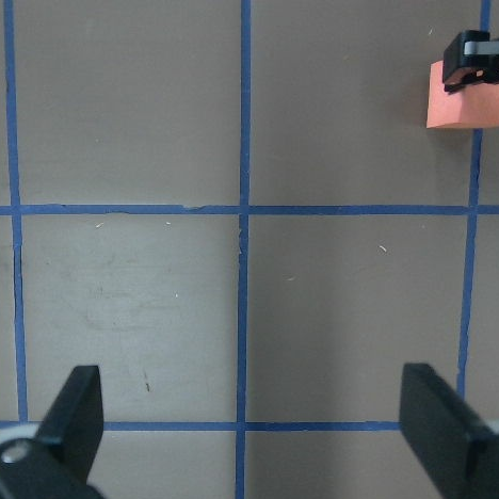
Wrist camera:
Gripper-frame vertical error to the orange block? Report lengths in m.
Aligning the fingers with the orange block, as seen in the wrist camera, takes a vertical move of 0.109 m up.

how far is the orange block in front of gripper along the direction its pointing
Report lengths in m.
Along where the gripper points, the separation between its tips and the orange block is 0.320 m.

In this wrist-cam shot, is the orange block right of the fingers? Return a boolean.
true

